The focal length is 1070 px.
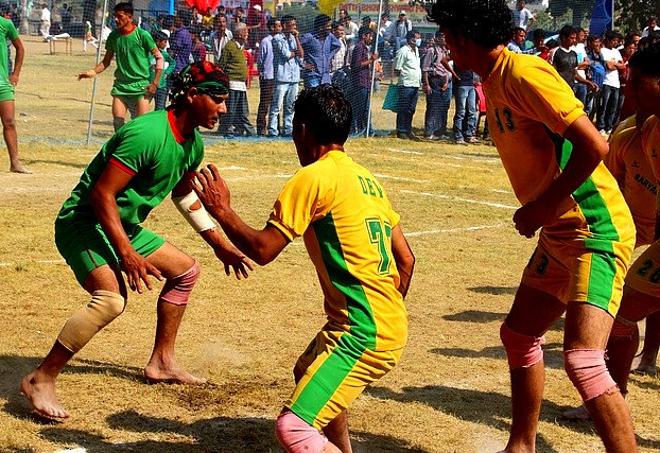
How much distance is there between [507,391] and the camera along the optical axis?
6.07m

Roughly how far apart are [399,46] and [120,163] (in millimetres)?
17090

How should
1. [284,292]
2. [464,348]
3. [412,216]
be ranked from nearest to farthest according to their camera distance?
[464,348], [284,292], [412,216]

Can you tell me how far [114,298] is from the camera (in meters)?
5.39

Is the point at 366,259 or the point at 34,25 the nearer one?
the point at 366,259

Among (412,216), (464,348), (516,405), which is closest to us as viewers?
(516,405)

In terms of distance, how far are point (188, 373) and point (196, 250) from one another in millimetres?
3604

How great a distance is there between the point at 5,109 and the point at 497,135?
10.0 m

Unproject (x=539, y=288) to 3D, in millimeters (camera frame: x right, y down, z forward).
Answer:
(938, 276, 4742)

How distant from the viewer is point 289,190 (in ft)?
13.2

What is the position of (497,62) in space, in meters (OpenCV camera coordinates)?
(0.68, -0.67, 4.32)

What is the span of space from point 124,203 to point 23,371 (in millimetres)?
1422

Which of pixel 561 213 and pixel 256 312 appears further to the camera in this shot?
pixel 256 312

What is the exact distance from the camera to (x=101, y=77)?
3005 centimetres

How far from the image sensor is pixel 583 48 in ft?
63.9

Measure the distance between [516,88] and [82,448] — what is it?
8.51 feet

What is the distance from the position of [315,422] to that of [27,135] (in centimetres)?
1469

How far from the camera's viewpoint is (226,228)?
4.03m

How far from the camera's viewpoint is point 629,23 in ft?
105

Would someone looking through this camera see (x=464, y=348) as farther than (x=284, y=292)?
No

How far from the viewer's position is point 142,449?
5.01 m

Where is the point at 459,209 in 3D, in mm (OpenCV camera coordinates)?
(1493, -195, 12199)

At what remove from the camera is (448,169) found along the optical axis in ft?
51.3
